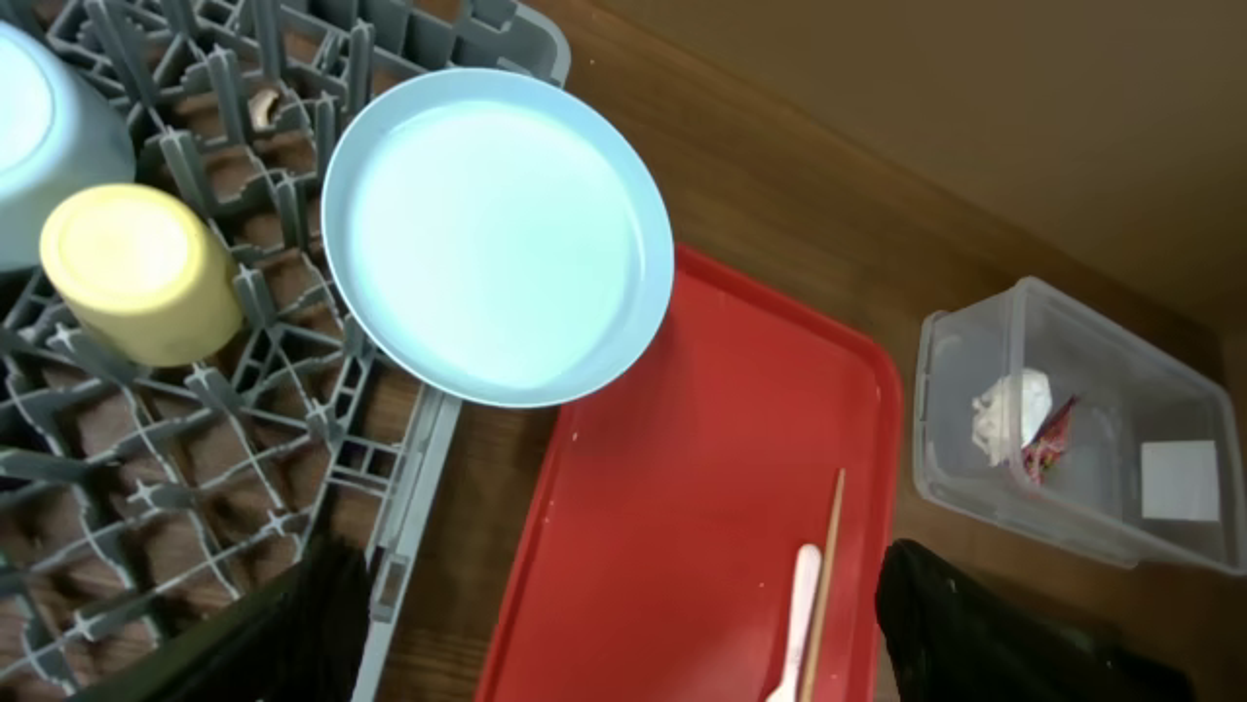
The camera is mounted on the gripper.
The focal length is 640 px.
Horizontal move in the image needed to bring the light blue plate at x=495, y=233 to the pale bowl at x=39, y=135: left.
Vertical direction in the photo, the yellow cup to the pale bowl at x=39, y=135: up.
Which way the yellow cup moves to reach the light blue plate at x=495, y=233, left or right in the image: right.
